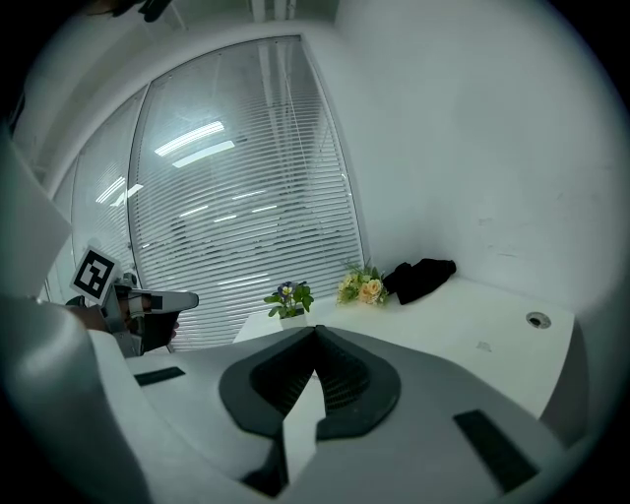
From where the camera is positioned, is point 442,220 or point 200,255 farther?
point 200,255

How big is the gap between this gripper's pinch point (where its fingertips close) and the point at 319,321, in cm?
34.6

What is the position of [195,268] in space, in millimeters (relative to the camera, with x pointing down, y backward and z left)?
(71, -530, 509)

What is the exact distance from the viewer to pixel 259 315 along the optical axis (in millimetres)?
521

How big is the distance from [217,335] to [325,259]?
604 mm

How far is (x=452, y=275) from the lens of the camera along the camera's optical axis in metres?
0.448

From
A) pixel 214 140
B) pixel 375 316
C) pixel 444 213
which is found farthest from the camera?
pixel 214 140

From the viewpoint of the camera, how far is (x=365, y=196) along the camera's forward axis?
0.553 meters

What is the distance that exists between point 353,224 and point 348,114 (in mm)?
503

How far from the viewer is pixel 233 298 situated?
55.9 cm

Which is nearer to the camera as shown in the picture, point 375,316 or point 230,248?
point 375,316

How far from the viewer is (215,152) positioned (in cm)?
50.1

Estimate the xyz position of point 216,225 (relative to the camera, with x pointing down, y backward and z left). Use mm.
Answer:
(-104, -534, 402)

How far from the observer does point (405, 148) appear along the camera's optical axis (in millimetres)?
515

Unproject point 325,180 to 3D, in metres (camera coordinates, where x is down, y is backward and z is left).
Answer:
(-0.298, -0.589, -0.042)

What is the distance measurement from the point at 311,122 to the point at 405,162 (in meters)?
0.458

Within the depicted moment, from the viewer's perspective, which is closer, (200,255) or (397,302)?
(397,302)

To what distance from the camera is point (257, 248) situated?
22.20 inches

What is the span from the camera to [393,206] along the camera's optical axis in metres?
0.555

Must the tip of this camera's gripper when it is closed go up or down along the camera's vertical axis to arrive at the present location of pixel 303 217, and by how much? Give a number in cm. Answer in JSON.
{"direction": "up", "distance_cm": 19.1}

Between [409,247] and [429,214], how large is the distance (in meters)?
0.163

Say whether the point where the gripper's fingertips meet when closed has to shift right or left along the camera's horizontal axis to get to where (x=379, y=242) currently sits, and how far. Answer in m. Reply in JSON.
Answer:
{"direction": "right", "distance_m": 0.267}

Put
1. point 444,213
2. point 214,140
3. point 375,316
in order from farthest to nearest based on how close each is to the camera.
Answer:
point 214,140
point 444,213
point 375,316

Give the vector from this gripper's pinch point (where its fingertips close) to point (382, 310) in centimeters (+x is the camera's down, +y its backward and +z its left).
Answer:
(11.8, -28.6, -20.1)

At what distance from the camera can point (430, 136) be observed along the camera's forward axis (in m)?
0.383

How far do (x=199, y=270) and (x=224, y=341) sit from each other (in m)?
0.342

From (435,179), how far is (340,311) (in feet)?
1.954
